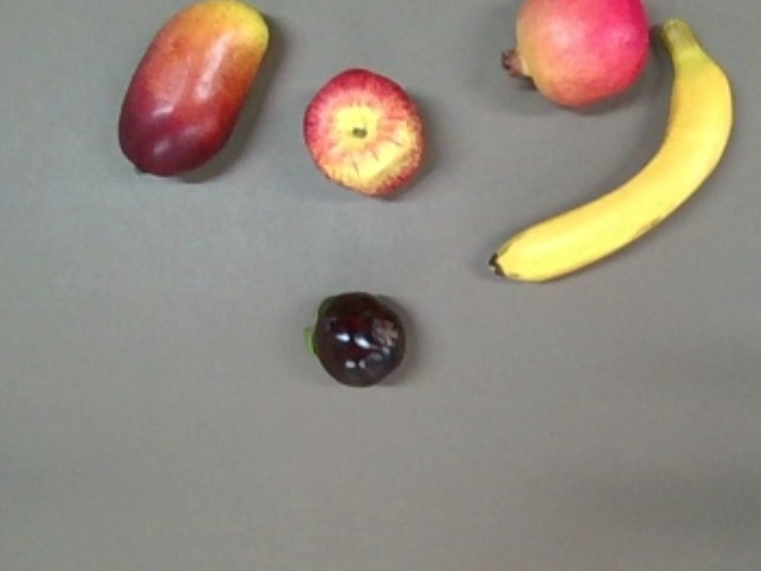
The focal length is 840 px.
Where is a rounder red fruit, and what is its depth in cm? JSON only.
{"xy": [580, 37], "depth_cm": 47.2}
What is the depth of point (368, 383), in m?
0.540
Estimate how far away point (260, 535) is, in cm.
60.4
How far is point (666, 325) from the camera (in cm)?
56.3
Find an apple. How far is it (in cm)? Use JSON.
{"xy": [362, 133], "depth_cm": 49.1}
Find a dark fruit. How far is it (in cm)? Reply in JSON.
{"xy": [357, 338], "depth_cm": 52.4}
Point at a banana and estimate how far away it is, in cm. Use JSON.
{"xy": [664, 184], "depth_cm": 51.3}
